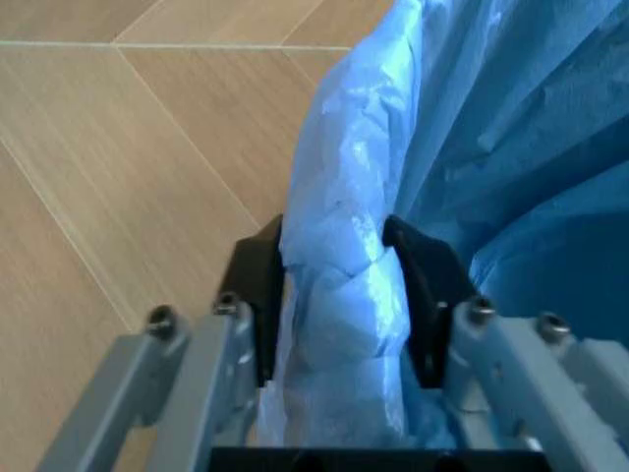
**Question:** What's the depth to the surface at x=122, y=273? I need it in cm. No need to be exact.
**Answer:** 31 centimeters

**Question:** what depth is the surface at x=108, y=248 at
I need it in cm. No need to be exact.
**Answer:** 31 centimeters

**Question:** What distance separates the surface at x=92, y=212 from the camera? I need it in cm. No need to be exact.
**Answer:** 32 centimeters

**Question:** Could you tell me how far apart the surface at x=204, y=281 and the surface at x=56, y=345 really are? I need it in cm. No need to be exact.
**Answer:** 14 centimeters

